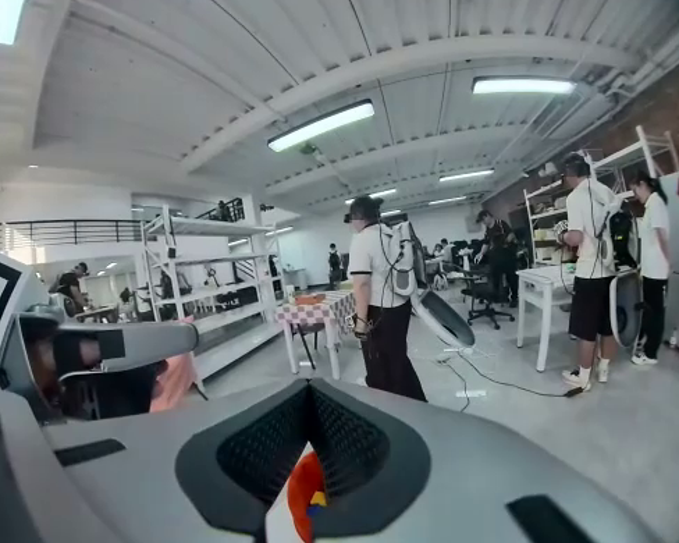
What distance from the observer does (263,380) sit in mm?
1922

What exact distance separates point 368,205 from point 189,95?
1.89 m

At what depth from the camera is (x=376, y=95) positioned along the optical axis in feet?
6.32

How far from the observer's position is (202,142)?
1.98 m

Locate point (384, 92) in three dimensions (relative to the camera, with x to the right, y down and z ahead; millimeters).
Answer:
(541, -1947, 1892)

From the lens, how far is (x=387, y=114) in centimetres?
230.9

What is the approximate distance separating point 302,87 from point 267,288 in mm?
2946

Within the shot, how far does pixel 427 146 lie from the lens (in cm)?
301.1

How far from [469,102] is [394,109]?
1005mm

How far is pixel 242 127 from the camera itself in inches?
69.68

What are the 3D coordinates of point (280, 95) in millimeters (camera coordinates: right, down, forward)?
(-523, -1703, 1617)

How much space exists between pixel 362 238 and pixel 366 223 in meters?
0.12

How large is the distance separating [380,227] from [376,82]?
1.73 metres

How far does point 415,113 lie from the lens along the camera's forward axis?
2.32 m

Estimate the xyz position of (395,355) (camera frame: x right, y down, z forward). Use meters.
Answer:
(0.341, 0.496, 1.187)

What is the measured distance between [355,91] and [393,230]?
1.75 meters

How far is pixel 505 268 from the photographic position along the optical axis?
88.00 inches

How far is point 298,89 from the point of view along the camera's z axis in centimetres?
155.9
